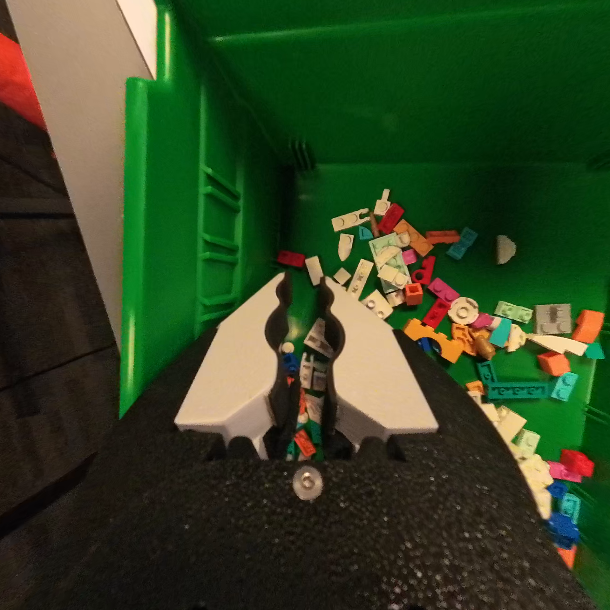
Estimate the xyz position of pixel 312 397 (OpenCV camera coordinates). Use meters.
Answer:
(0.005, 0.059, 0.162)

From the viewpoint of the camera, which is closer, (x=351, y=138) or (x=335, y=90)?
(x=335, y=90)

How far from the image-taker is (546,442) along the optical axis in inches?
5.76

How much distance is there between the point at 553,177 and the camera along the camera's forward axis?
136 millimetres

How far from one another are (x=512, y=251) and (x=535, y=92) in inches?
2.84

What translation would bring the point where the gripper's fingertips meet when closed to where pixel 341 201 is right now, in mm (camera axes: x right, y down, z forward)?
(22, -48, 3)

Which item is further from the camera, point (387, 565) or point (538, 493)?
point (538, 493)

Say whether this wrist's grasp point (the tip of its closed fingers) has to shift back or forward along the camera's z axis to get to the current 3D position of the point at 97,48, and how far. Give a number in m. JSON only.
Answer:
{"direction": "forward", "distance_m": 0.022}

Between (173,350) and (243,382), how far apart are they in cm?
2.9

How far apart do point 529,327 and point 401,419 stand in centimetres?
13.0

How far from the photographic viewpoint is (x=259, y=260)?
0.14 meters

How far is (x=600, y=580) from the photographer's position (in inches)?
5.07

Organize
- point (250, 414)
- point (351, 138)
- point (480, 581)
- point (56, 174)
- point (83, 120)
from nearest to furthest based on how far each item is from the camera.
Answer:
point (480, 581) → point (250, 414) → point (351, 138) → point (83, 120) → point (56, 174)

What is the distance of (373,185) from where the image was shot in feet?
0.50

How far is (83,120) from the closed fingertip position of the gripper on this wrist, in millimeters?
197

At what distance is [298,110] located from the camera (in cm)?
11.3

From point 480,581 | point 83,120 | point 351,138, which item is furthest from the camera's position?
point 83,120

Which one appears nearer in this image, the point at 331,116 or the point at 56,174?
the point at 331,116

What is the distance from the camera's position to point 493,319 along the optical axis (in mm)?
140

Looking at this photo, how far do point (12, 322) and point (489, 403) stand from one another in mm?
1723

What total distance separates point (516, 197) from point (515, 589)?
0.17 m

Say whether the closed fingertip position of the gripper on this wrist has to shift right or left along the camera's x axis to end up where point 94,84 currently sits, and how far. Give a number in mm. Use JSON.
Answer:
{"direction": "left", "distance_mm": 145}

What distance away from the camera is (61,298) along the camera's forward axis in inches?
43.10

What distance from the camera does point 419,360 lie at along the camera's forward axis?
0.08 m

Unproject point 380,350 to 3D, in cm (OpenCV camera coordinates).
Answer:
(2.5, 1.5, 8.6)

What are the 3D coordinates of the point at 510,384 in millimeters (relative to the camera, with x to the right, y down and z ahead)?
(113, 44, 141)
